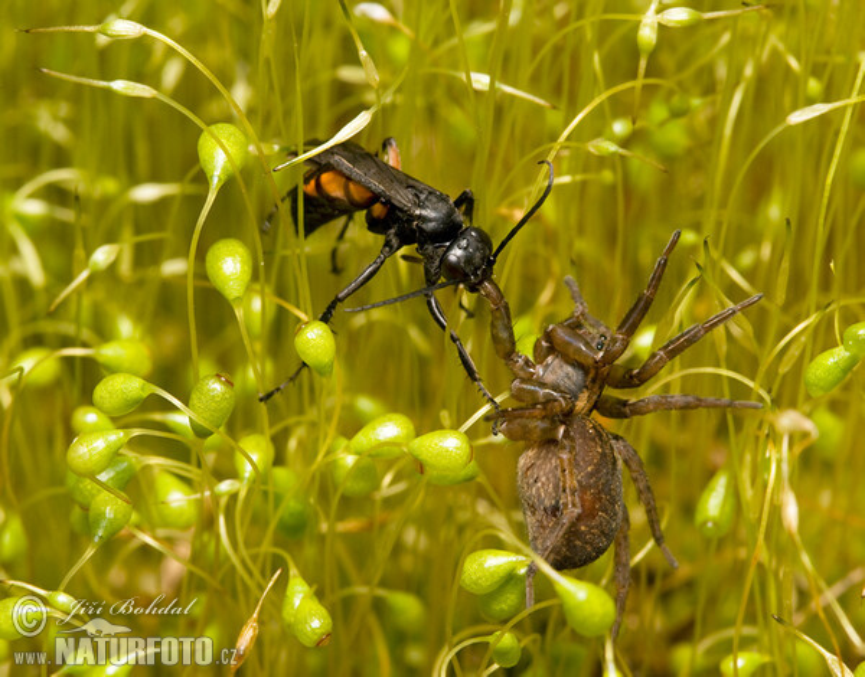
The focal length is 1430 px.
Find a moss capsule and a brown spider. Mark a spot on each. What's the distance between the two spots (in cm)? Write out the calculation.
Moss capsule: at (306, 614), depth ~ 5.7 cm
Brown spider: at (580, 441), depth ~ 6.2 cm
Offset across the image ~ 1.3 cm
Depth offset = 6.2 - 5.7 = 0.5 cm
Straight-line distance = sqrt(offset across the image**2 + depth offset**2) = sqrt(1.3**2 + 0.5**2) = 1.4 cm
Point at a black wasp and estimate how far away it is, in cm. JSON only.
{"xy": [398, 225], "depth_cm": 7.1}
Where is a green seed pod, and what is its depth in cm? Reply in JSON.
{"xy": [489, 569], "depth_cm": 5.8}
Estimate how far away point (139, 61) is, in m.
0.08
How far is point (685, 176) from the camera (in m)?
0.08
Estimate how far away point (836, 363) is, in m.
0.06
